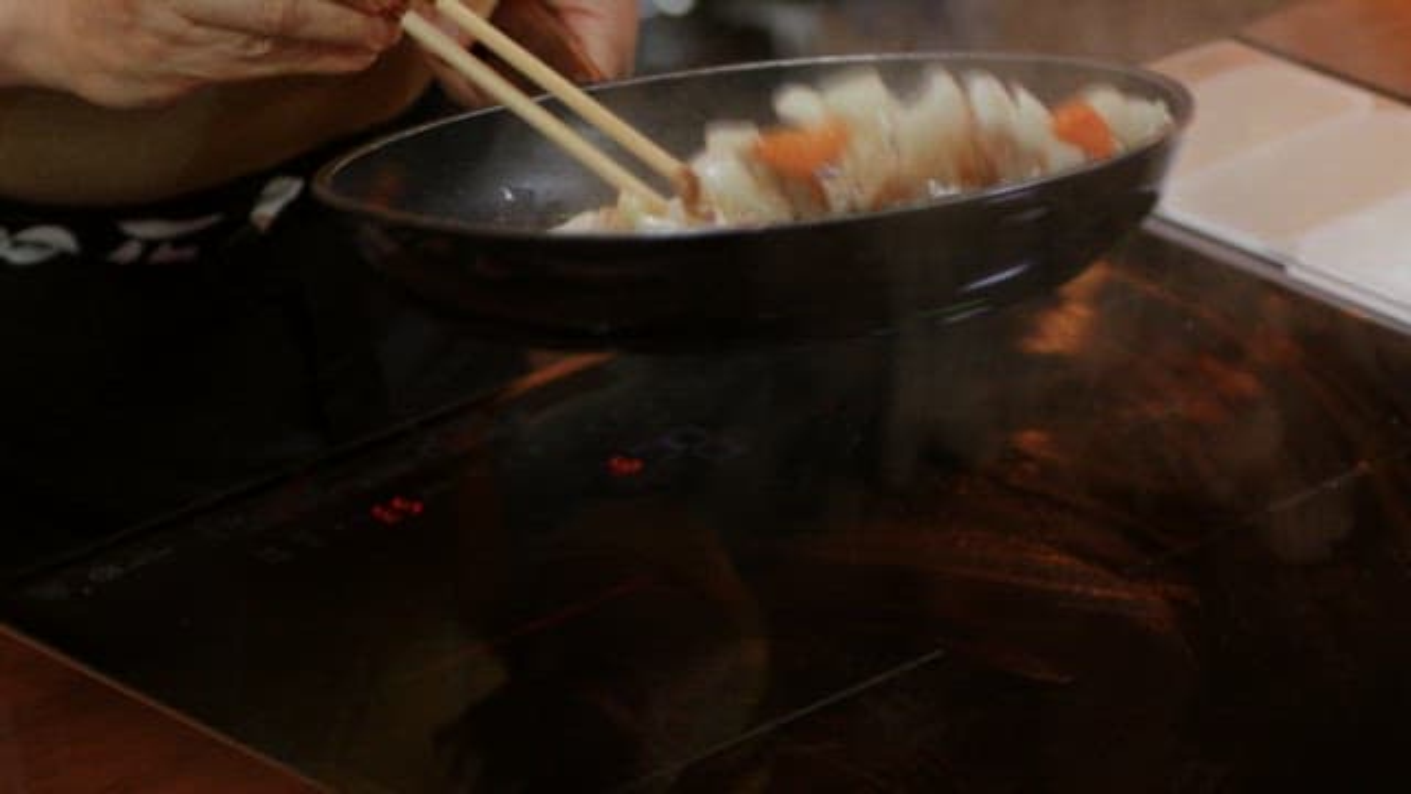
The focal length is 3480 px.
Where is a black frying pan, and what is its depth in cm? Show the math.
Position in the image: (726, 281)
Endpoints: (356, 228), (1156, 195)
Size in pixels = √((1156 − 356)² + (228 − 195)²) = 801 px
True size ≈ 24.6 cm
Depth = focal length × true size / size in pixels = 3480 × 24.6 / 801 = 106.9 cm
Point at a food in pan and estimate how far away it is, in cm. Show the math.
Position in the image: (885, 151)
Endpoints: (563, 226), (1162, 106)
Size in pixels = √((1162 − 563)² + (226 − 106)²) = 611 px
True size ≈ 20.1 cm
Depth = focal length × true size / size in pixels = 3480 × 20.1 / 611 = 114.5 cm
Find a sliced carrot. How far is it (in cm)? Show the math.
Position in the image: (803, 148)
Endpoints: (755, 155), (847, 140)
Size in pixels = √((847 − 755)² + (155 − 140)²) = 93 px
True size ≈ 3.1 cm
Depth = focal length × true size / size in pixels = 3480 × 3.1 / 93 = 116.0 cm
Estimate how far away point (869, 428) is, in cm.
129.9
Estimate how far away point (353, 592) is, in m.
1.21
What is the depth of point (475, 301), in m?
1.08
